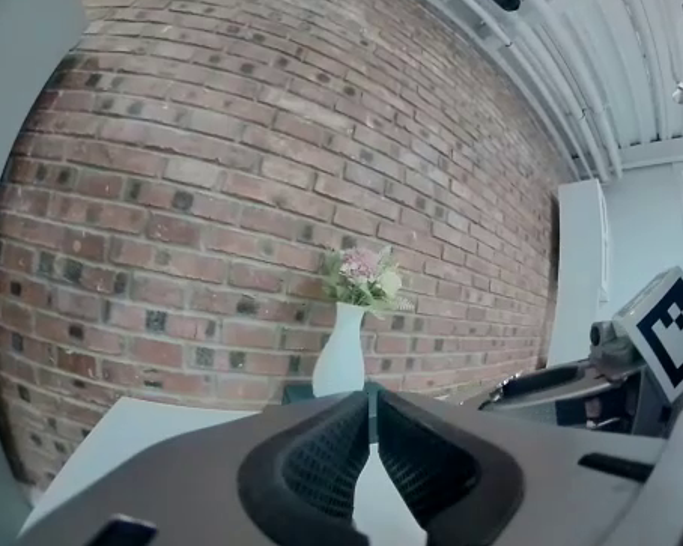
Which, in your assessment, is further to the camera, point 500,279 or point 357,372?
point 500,279

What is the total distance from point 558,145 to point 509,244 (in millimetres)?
1637

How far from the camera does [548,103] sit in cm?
102.8

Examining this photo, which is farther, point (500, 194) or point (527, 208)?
point (527, 208)

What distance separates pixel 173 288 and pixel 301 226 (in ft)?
0.974

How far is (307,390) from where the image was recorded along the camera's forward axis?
46.5 cm

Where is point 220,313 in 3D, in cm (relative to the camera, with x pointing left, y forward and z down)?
(25.1, 44.6, 8.2)

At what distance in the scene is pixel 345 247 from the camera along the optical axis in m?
0.555

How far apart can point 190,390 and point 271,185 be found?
47.3 centimetres

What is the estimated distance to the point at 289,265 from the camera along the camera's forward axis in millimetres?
501

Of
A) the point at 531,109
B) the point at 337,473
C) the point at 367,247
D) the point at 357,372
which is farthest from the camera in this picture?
the point at 531,109

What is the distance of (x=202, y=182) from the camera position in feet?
1.410

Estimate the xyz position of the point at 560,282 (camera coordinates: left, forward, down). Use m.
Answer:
(-1.347, 1.028, 0.047)

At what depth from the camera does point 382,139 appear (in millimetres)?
597

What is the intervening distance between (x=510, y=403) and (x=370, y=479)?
0.993ft

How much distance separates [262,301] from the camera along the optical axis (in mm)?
480

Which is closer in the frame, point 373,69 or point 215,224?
point 215,224

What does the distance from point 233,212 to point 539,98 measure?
2.117m

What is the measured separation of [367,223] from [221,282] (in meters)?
0.369

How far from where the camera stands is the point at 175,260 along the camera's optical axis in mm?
414

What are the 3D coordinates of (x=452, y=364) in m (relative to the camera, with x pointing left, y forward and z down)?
(-0.391, 0.716, 0.333)

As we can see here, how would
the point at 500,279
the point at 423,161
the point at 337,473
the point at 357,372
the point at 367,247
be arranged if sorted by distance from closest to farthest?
1. the point at 337,473
2. the point at 357,372
3. the point at 367,247
4. the point at 423,161
5. the point at 500,279

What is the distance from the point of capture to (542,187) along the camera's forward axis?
3.560 ft
